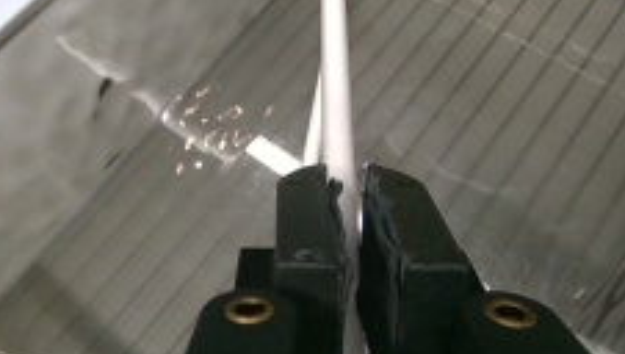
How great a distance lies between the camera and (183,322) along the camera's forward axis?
186 mm

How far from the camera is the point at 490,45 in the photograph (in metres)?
0.217

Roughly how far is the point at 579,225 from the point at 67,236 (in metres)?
0.165

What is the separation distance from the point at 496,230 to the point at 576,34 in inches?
3.19

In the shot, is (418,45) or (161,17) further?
(418,45)

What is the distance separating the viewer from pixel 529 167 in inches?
7.81

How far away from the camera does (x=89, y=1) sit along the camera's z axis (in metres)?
0.162

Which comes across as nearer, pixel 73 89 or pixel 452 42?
pixel 73 89

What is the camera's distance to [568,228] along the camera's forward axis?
0.621 ft

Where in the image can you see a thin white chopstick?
(333, 45)

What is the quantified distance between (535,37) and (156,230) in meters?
0.149

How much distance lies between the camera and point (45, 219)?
19.3 centimetres

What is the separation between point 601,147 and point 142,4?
0.153 metres

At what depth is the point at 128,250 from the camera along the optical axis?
197 mm

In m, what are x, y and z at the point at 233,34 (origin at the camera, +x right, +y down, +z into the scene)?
(-0.030, -0.053, 0.224)

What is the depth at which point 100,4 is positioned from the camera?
0.542 ft

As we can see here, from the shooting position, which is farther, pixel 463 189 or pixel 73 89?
pixel 463 189

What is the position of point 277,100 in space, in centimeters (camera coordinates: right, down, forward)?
(-1.3, -2.7, 21.4)
